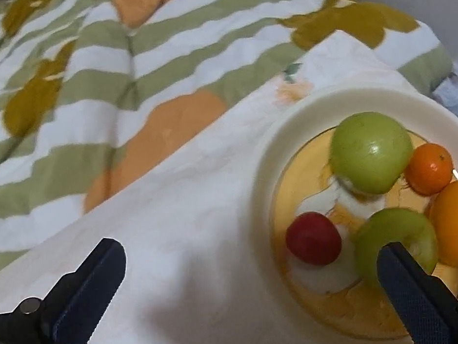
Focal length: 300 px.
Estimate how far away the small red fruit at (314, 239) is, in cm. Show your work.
True size: about 2.9 cm
Edges: (298, 258), (331, 221)
Apparent size = sqrt((331 - 298)^2 + (258 - 221)^2) = 50 px
Distance = focal length * true size / apparent size = 300 * 2.9 / 50 = 17.4 cm
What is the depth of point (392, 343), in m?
0.15
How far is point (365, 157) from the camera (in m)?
0.17
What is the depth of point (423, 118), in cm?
21.1
